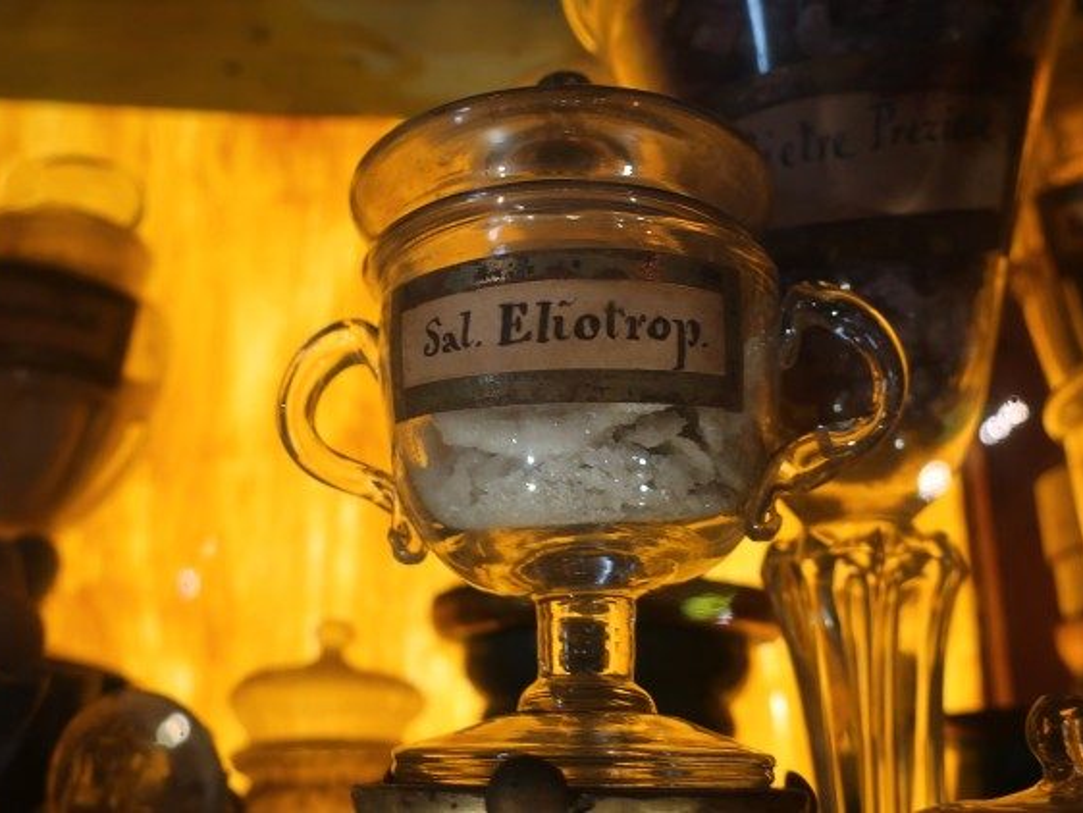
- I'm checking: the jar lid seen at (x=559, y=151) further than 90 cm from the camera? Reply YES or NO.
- NO
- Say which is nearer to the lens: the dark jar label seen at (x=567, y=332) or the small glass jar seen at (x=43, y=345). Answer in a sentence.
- Of the dark jar label seen at (x=567, y=332) and the small glass jar seen at (x=43, y=345), nearest the camera position is the dark jar label.
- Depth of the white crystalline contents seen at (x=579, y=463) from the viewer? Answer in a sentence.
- From the viewpoint of this photo, the white crystalline contents seen at (x=579, y=463) are 56.4 cm away.
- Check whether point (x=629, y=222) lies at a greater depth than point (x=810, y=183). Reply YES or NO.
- NO
